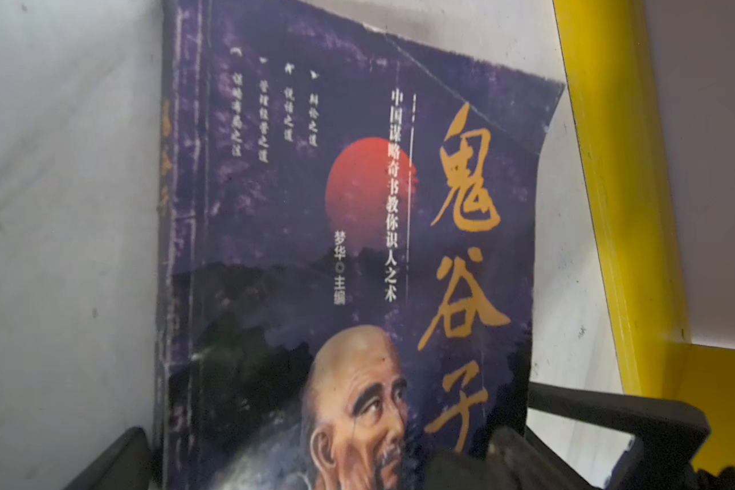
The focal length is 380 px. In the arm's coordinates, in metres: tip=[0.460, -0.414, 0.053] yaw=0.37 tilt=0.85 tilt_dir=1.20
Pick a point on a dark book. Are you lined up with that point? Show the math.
Dark book: at (350, 146)
Going straight down, the gripper lands at: (286, 436)
Gap right in the image ≈ 0.018 m
Gap up in the image ≈ 0.079 m
Image right, in the arm's axes = (cos(yaw), sin(yaw)) = (cos(0.37), sin(0.37)) = (0.932, 0.362)
Image up, in the arm's axes = (-sin(yaw), cos(yaw)) = (-0.362, 0.932)
Move = gap right × image right + gap up × image up = 0.018 × (0.932, 0.362) + 0.079 × (-0.362, 0.932) = (-0.012, 0.080) m
Goal = tip + move = (0.460, -0.414) + (-0.012, 0.080) = (0.448, -0.334) m
Distance to move = √((-0.012)² + 0.080²) = 0.081 m
Lined up (within 0.02 m)? 0.081 ≥ 0.02, so no
